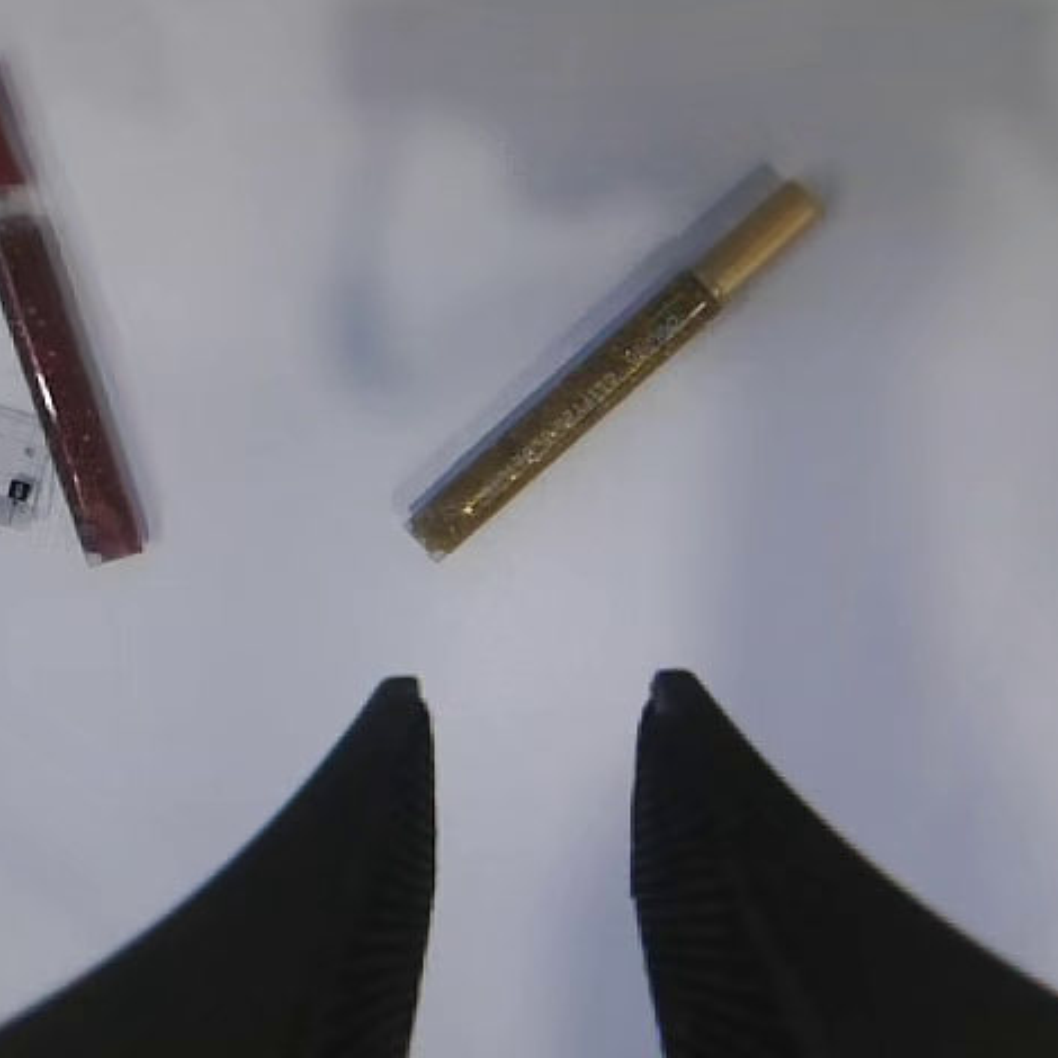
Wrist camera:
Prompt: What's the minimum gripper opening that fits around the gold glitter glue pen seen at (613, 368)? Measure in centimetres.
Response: 1.4 cm

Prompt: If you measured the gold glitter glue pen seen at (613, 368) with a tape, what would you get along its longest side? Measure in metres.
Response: 0.131 m

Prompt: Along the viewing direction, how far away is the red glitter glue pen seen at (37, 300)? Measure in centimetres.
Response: 28.3 cm

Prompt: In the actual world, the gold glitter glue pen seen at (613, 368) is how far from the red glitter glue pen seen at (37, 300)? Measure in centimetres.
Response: 14.7 cm

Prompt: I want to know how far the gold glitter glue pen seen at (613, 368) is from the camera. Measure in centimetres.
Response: 27.6 cm

